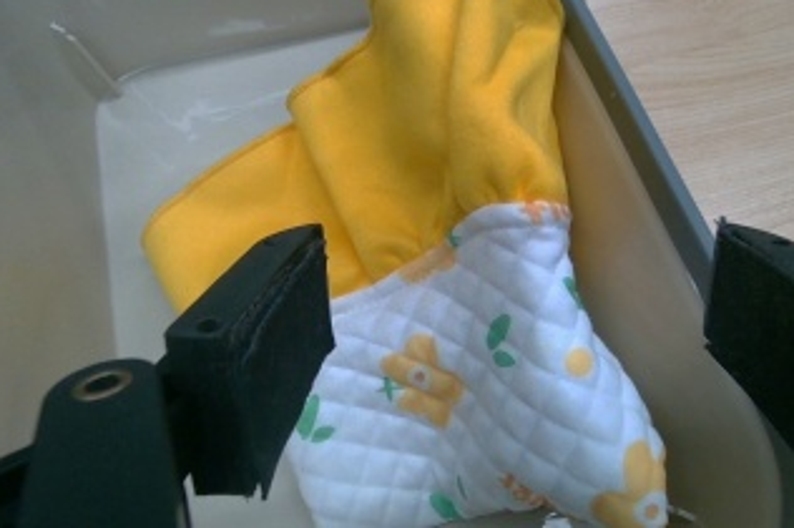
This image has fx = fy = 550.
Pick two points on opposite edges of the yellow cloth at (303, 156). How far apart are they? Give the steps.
Physical size ~ 15.4 cm
Edges: (150, 222), (557, 49)
Size in pixels = sqrt((557 - 150)**2 + (222 - 49)**2) = 442 px
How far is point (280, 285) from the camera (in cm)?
7.9
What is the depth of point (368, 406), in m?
0.175
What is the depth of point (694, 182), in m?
0.255
